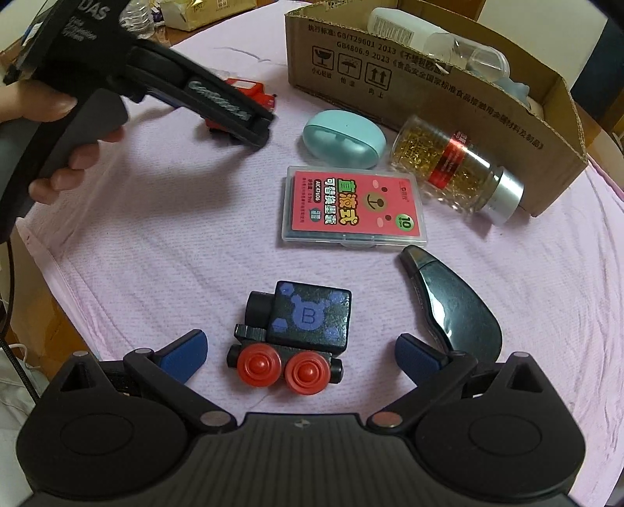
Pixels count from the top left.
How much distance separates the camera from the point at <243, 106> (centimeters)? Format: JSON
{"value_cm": 12.1}

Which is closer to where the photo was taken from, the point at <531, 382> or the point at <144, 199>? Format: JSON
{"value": "point at <531, 382>"}

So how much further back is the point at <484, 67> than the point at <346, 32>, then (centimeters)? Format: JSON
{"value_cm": 4.9}

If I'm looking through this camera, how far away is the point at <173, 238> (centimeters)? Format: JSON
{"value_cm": 17.5}

